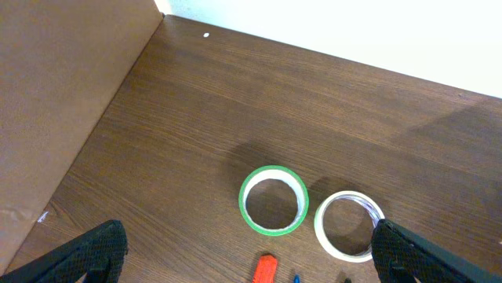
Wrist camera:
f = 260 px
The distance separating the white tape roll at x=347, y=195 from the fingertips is 29.9 centimeters.
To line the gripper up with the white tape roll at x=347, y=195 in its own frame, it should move 13.6 centimeters right and 15.2 centimeters down.
